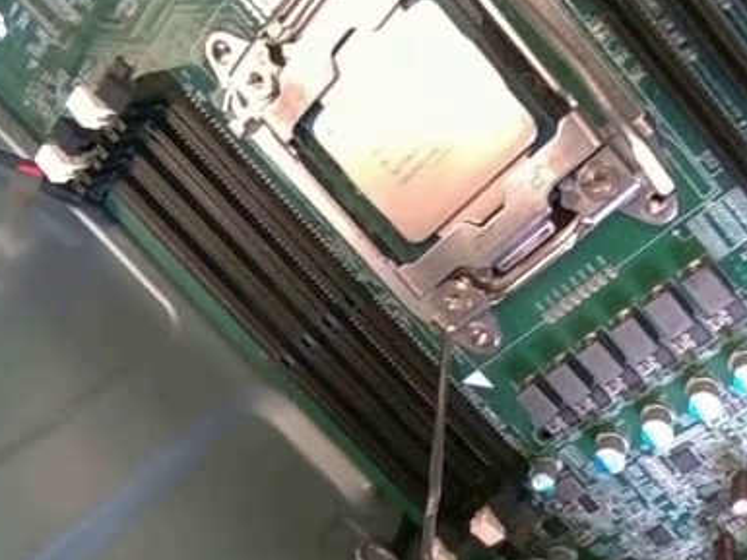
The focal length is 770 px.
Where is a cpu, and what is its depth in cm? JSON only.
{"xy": [420, 107], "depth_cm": 17.0}
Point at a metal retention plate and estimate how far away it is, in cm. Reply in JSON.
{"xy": [270, 59], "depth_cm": 17.8}
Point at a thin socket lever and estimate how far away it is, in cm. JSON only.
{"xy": [437, 466], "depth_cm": 21.8}
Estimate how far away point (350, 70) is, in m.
0.17
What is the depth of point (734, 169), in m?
0.16
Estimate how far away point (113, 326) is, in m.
0.21
